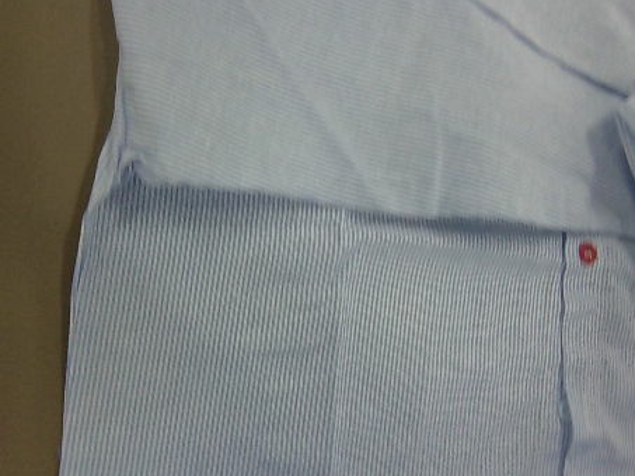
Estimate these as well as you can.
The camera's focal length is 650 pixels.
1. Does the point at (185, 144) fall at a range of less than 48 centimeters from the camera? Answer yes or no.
yes
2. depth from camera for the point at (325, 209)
approximately 33.6 centimeters
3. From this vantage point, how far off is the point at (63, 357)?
approximately 30.6 centimeters
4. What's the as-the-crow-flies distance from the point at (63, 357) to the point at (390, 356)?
approximately 16.3 centimeters
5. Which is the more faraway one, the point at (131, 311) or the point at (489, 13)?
the point at (489, 13)
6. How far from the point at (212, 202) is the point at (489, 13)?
approximately 19.1 centimeters
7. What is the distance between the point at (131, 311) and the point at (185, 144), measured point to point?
approximately 8.5 centimeters
